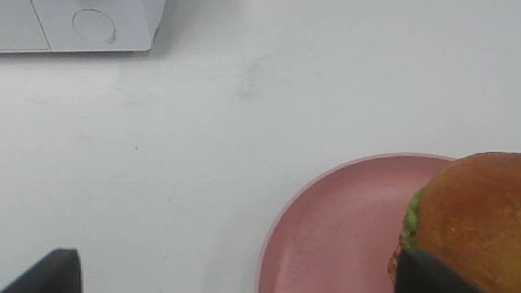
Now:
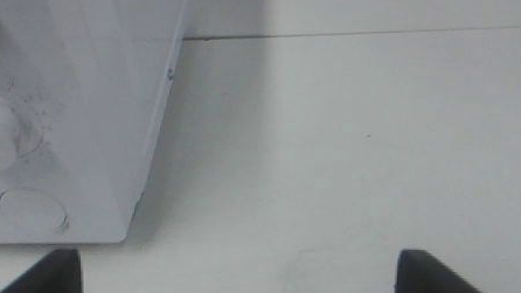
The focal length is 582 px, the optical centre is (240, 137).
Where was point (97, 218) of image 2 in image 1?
[134, 32]
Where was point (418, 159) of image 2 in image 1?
[345, 6]
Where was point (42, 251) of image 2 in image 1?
[96, 59]
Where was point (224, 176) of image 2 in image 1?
[214, 17]
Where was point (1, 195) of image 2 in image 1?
[75, 14]
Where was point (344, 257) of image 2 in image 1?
[289, 61]
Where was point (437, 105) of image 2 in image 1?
out of view
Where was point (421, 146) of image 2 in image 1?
out of view
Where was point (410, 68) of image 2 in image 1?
out of view
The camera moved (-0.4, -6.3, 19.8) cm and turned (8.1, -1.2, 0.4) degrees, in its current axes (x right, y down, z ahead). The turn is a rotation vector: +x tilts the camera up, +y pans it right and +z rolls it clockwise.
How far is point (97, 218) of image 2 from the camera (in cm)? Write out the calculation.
In image 1: (134, 32)
Lens distortion: small
Corrected for the turn = (134, 32) rotated by (-8.1, 1.2, -0.4) degrees = (148, 116)
Parallax in y = 116 - 218 = -102 px
Pixels from centre = 116 - 137 = -21 px
Depth = (focal length * move down - pixels from centre * move ahead) / parallax = (582 * (-6.3) - (-21) * 19.8) / (-102) = (-3666.6 - (-415.8)) / (-102) = -3250.8 / (-102) = 31.9 cm
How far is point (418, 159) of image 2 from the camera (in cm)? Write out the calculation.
In image 1: (345, 6)
Lens distortion: small
Corrected for the turn = (345, 6) rotated by (-8.1, 1.2, -0.4) degrees = (355, 89)
Parallax in y = 89 - 159 = -70 px
Pixels from centre = 89 - 137 = -48 px
Depth = (focal length * move down - pixels from centre * move ahead) / parallax = (582 * (-6.3) - (-48) * 19.8) / (-70) = (-3666.6 - (-950.4)) / (-70) = -2716.2 / (-70) = 38.8 cm
